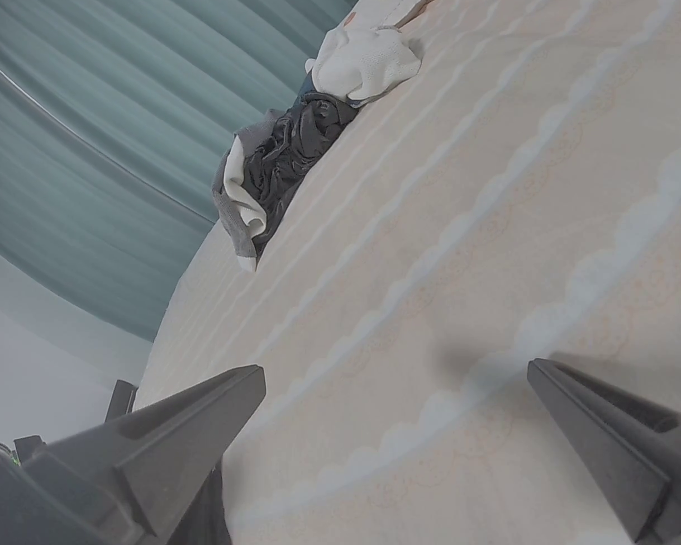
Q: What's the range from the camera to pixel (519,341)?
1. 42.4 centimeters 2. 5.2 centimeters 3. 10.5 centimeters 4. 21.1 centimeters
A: 3.
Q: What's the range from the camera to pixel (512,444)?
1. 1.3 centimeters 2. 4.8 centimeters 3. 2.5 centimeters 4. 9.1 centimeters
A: 4.
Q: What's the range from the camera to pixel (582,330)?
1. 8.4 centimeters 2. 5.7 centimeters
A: 1.
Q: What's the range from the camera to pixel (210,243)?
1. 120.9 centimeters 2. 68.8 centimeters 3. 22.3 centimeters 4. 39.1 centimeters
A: 1.
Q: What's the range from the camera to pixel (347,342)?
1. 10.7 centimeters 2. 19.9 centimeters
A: 2.
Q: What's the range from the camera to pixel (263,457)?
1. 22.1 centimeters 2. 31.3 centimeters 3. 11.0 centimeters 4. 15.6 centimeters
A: 1.
